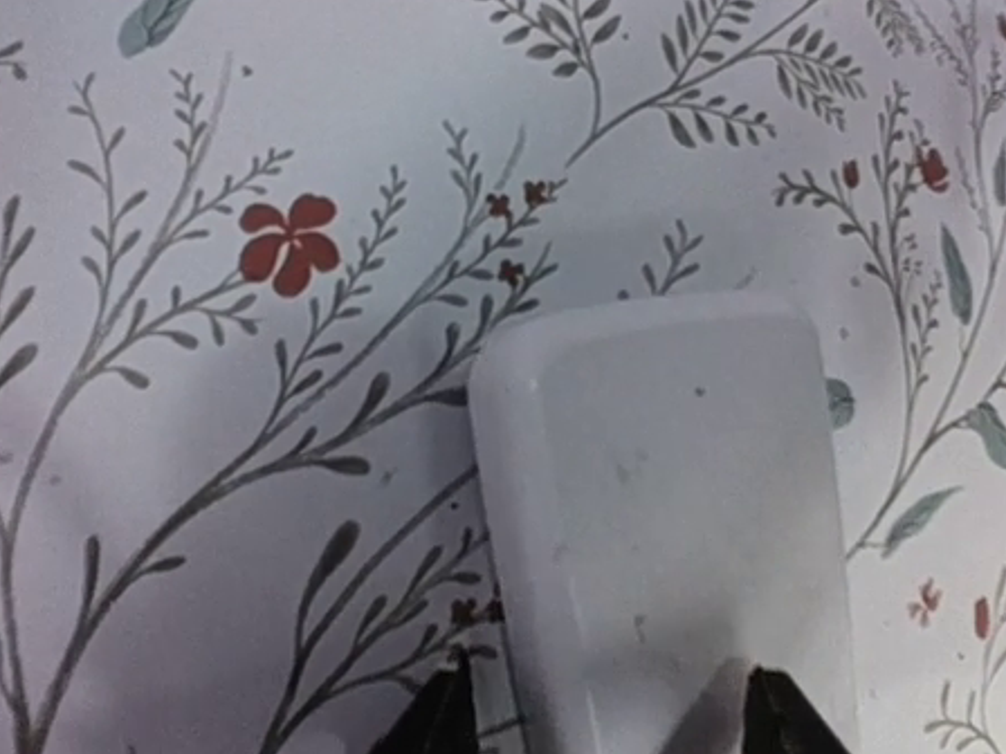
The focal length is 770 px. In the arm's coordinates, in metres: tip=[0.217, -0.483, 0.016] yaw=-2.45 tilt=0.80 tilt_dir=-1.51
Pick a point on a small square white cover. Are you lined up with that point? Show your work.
Small square white cover: at (654, 431)
Where the gripper would land if lowered straight down: (610, 704)
Offset right in the image ≈ 0.002 m
Offset up in the image ≈ 0.037 m
Image right, in the arm's axes = (cos(yaw), sin(yaw)) = (cos(-2.45), sin(-2.45)) = (-0.770, -0.638)
Image up, in the arm's axes = (-sin(yaw), cos(yaw)) = (0.638, -0.770)
Move = offset right × image right + offset up × image up = 0.002 × (-0.770, -0.638) + 0.037 × (0.638, -0.770) = (0.022, -0.030) m
Target = tip + move = (0.217, -0.483) + (0.022, -0.030) = (0.239, -0.513) m
Length of the move = √(0.022² + (-0.030)²) = 0.037 m
Lined up (within 0.02 m)? 0.037 ≥ 0.02, so no
